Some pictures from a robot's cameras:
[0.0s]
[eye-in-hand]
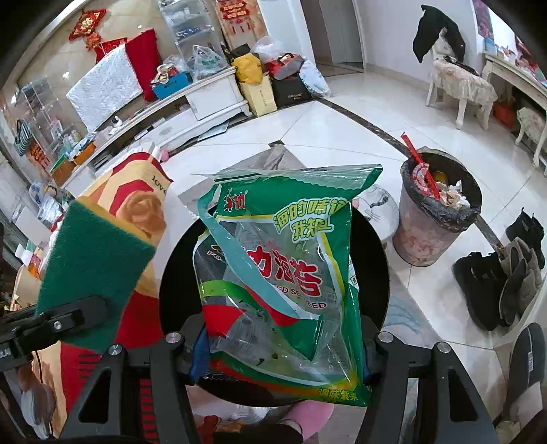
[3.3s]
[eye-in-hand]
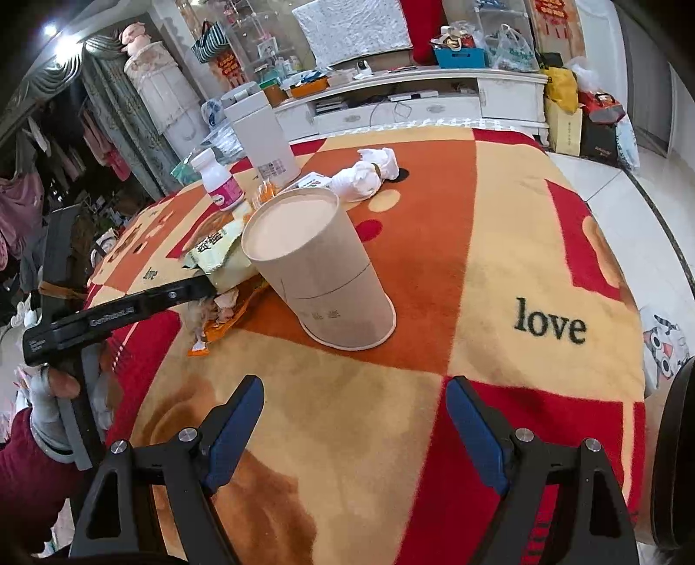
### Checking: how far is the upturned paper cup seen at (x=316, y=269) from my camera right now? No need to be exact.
~0.12m

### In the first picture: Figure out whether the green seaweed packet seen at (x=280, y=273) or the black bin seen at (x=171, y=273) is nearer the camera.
The green seaweed packet

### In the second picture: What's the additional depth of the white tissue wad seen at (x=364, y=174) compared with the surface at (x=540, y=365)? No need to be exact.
~0.11m

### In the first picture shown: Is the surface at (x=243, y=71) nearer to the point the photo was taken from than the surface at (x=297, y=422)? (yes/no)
No

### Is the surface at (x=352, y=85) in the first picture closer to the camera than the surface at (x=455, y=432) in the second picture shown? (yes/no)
No

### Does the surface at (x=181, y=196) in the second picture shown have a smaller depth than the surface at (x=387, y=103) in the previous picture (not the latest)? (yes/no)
Yes

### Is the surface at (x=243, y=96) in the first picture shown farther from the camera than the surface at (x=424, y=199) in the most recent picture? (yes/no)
Yes

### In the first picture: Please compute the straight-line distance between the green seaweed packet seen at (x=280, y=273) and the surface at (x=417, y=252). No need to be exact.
~0.62m

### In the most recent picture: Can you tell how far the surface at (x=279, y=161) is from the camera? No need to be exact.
~0.34m

